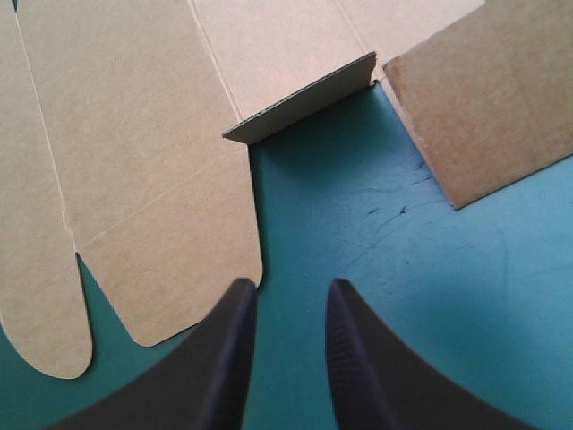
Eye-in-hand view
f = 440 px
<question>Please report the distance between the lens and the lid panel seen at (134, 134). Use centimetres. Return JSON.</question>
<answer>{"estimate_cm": 37.1}</answer>
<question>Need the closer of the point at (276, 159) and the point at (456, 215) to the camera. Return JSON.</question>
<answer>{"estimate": "point at (456, 215)"}</answer>
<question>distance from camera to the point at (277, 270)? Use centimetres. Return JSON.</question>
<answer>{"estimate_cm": 30.2}</answer>
